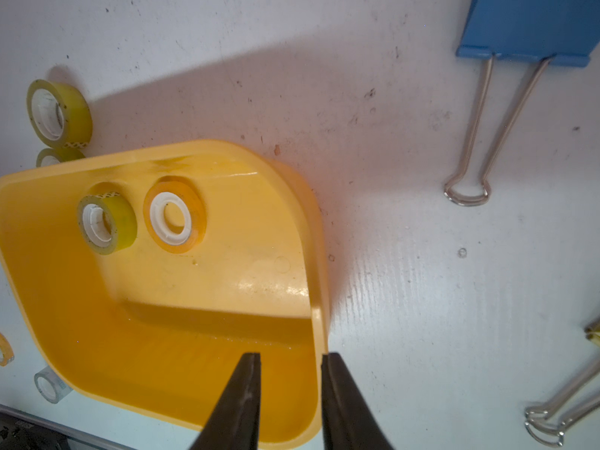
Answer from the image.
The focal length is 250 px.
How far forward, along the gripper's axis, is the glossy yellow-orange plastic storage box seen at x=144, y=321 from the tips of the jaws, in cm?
12.2 cm along the approach axis.
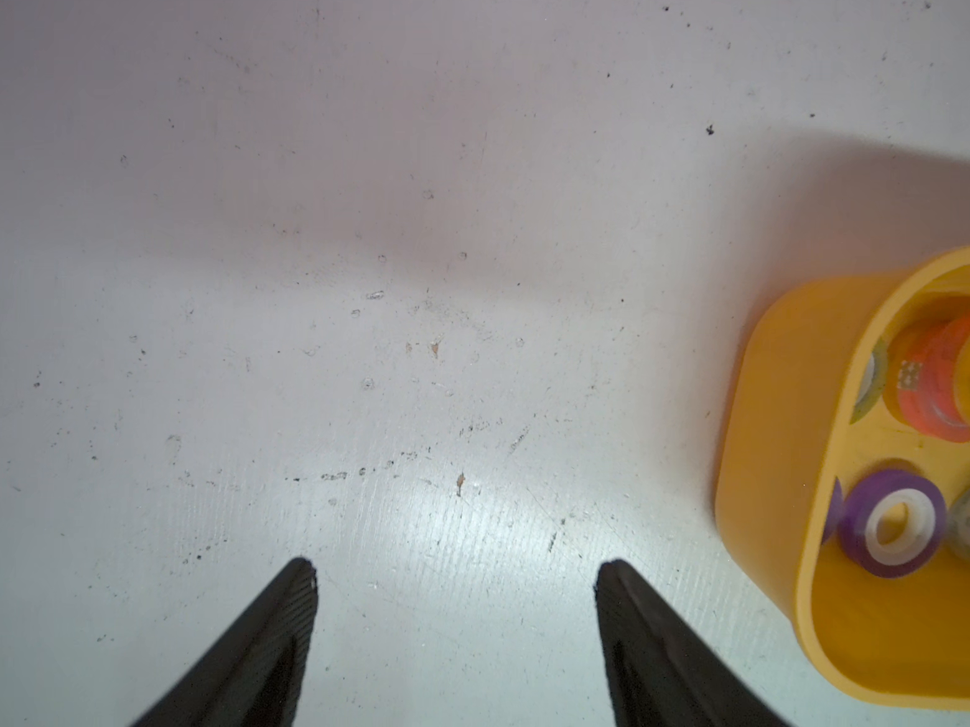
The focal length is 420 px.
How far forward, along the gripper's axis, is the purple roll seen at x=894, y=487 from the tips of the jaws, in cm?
9.6 cm along the approach axis.
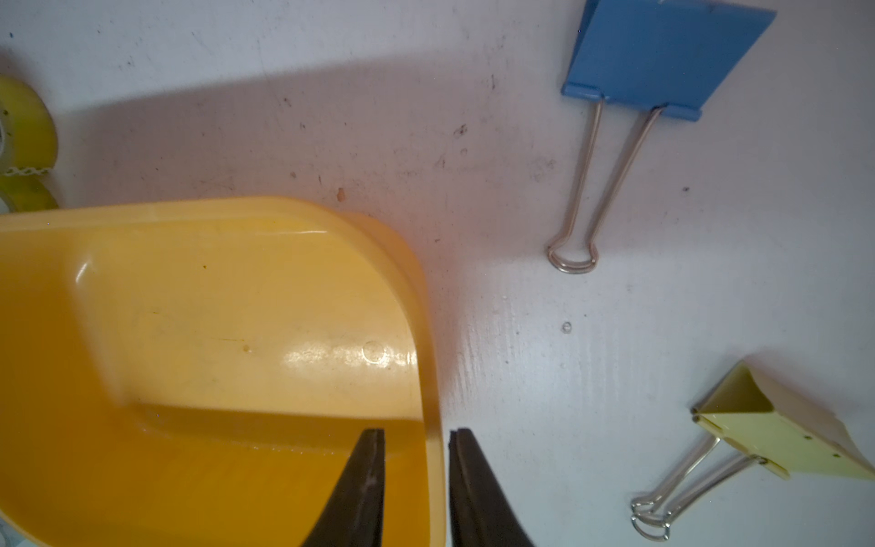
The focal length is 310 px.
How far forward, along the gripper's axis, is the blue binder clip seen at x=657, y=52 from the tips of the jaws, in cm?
6.6 cm along the approach axis.
